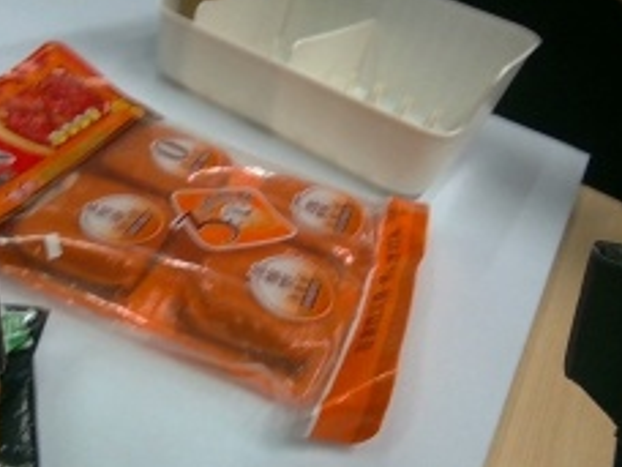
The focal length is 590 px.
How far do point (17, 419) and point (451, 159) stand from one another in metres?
0.287

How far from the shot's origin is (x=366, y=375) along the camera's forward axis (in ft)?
0.716

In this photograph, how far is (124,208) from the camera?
250 millimetres

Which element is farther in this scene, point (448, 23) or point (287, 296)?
point (448, 23)

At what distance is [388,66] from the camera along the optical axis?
18.66 inches

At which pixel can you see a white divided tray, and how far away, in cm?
(361, 64), 47.7 cm

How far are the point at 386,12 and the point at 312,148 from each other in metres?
0.146

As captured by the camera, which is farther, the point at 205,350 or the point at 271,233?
the point at 271,233

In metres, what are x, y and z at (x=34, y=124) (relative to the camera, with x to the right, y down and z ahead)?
(-0.149, -0.059, 0.302)

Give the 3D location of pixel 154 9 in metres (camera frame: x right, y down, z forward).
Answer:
(-0.145, -0.206, 0.530)

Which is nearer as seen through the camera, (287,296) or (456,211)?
(287,296)

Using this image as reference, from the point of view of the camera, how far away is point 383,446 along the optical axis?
226 millimetres

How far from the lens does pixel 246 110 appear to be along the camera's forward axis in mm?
394

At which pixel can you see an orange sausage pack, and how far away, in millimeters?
(170,241), 243 millimeters

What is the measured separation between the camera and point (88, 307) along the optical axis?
0.221 meters

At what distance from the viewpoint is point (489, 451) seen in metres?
0.249

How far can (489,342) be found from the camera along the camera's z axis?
0.296 metres

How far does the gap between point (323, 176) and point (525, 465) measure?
196 millimetres

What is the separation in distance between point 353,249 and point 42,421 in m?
0.158
